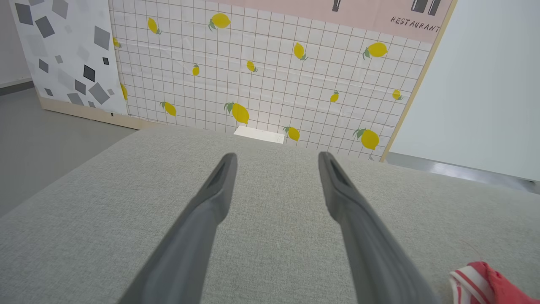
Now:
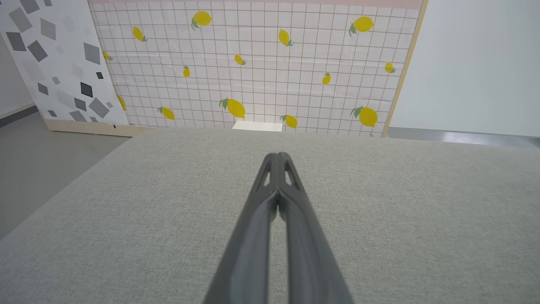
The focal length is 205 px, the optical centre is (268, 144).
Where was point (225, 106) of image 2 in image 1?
[230, 110]
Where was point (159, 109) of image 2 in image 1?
[162, 103]
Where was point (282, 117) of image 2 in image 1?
[285, 128]
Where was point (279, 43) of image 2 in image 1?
[293, 55]
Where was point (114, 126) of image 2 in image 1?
[111, 113]
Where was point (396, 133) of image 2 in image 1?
[393, 158]
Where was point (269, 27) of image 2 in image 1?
[286, 39]
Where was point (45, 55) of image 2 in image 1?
[52, 32]
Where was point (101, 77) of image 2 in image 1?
[107, 62]
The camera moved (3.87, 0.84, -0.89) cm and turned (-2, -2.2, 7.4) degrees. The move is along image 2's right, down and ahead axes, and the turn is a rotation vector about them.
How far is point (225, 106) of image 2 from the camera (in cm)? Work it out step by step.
In image 1: (230, 110)
Lens distortion: small
Without the rotation = (230, 110) rotated by (2, 2.2, -7.4) degrees = (233, 108)
Disparity in x = 233 - 225 = 8 px, too small to triangulate
Estimated depth ≈ 94.5 cm
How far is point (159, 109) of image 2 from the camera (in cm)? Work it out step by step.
In image 1: (162, 103)
Lens distortion: small
Without the rotation = (162, 103) rotated by (2, 2.2, -7.4) degrees = (166, 110)
Disparity in x = 166 - 159 = 7 px, too small to triangulate
Estimated depth ≈ 99.0 cm
